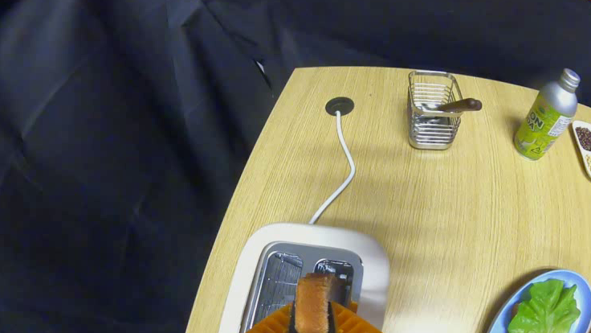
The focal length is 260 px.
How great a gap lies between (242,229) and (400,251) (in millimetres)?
243

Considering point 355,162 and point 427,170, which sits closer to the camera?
point 427,170

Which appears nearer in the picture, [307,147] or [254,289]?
[254,289]

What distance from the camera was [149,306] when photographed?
570 mm

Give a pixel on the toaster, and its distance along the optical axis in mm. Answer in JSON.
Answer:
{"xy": [306, 265], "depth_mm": 188}

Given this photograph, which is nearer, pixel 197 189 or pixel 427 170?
pixel 427 170

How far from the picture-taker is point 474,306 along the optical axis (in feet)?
0.759

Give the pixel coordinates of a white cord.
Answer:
(352, 166)

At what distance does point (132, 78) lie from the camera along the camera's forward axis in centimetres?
54.7

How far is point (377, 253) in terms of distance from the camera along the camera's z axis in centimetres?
17.4

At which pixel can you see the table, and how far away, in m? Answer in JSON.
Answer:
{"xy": [434, 205], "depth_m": 0.334}

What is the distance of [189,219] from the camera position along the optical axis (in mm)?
738

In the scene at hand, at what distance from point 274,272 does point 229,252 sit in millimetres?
217

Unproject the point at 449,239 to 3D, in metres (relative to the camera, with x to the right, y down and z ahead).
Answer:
(0.207, 0.107, 0.298)

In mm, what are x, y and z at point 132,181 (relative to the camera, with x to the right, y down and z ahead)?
(-417, 29, 581)

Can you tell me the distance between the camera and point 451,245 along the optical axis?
292mm

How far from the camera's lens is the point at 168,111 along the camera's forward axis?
67.2 cm

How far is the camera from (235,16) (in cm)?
63.6

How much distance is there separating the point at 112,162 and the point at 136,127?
12.0 cm

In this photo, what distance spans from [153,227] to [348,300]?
64.2 centimetres

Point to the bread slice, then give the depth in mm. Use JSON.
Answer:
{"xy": [312, 318], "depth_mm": 106}
